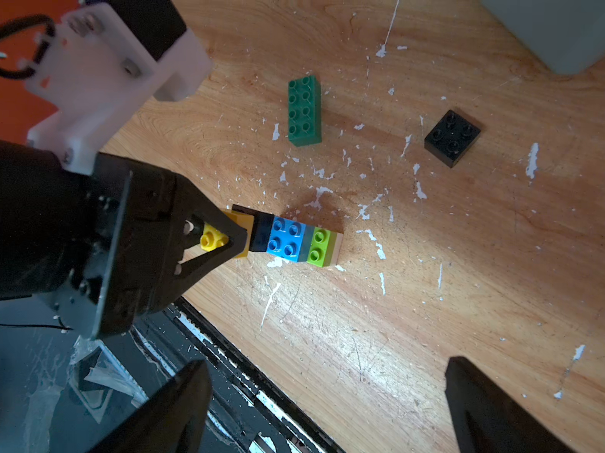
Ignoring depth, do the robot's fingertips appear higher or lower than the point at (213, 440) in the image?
higher
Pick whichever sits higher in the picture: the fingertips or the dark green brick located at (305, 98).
the dark green brick located at (305, 98)
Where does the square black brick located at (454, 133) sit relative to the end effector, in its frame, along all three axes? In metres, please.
right: 0.11 m, up: 0.05 m, forward: 0.17 m
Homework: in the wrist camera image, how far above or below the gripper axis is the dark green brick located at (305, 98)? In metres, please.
up: 0.08 m
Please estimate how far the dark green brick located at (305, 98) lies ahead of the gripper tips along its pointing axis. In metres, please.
0.24 m
